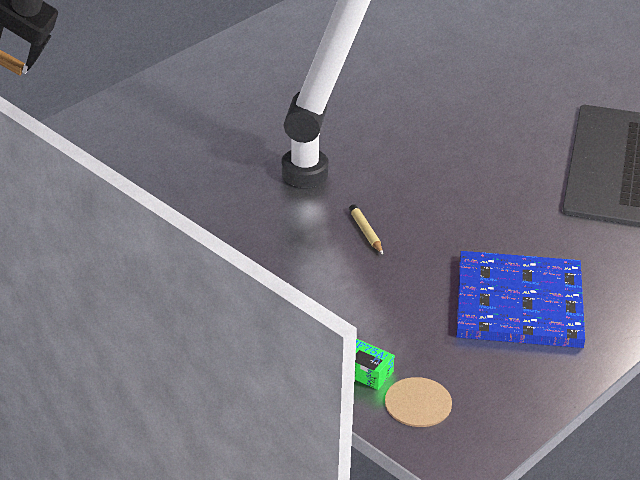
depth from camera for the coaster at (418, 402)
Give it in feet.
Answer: 7.0 feet
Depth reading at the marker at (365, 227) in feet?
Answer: 8.1 feet
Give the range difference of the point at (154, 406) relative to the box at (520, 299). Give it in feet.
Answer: -1.4 feet
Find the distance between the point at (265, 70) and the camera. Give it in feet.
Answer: 9.4 feet
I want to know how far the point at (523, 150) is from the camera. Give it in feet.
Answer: 8.7 feet
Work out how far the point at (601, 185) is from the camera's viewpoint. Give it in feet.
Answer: 8.4 feet
